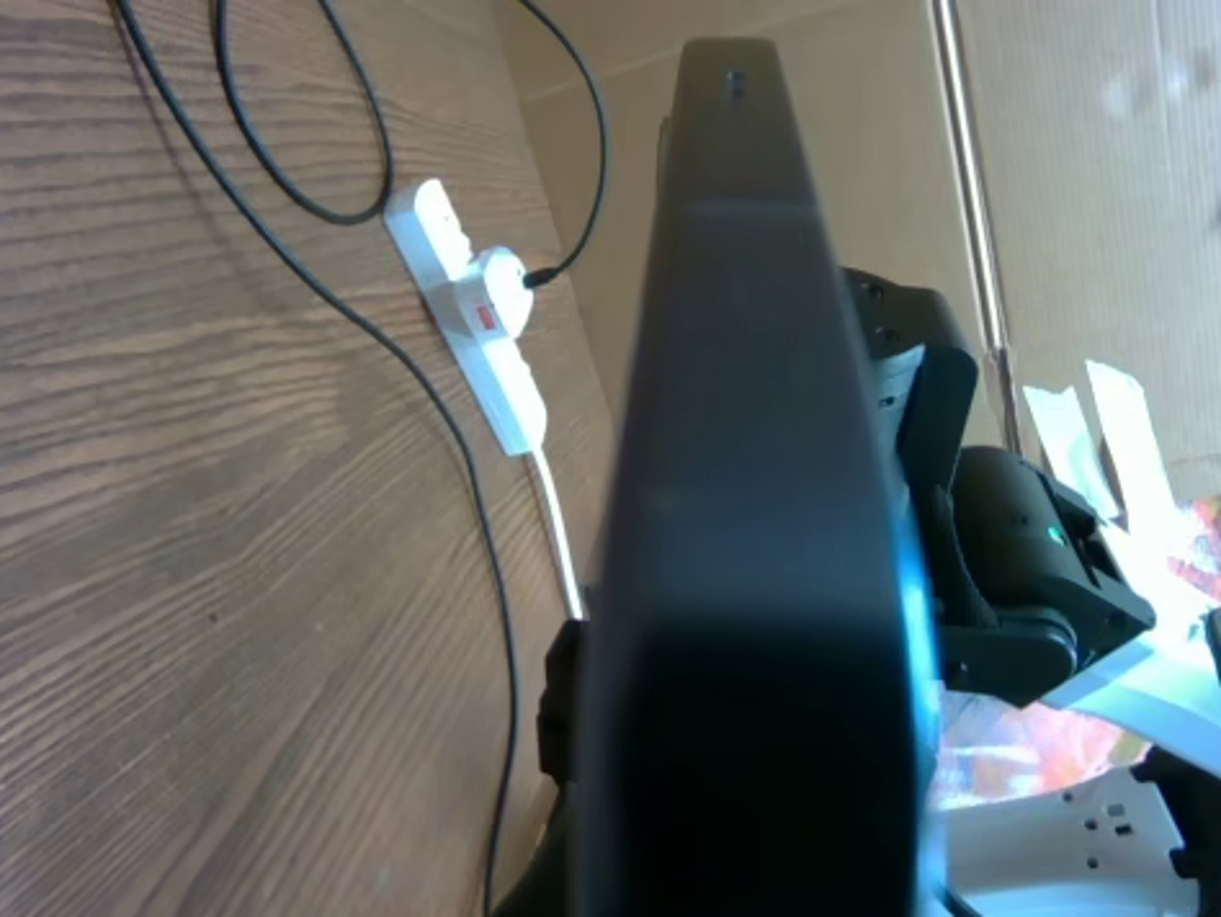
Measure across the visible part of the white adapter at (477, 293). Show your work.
Real span ≈ 19.3 cm
Opposite edges: (420, 185), (545, 419)
Span in the image = √((545 − 420)² + (419 − 185)²) = 265 px
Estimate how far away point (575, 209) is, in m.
0.91
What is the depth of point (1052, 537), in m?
0.27
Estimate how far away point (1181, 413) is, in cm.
89.3
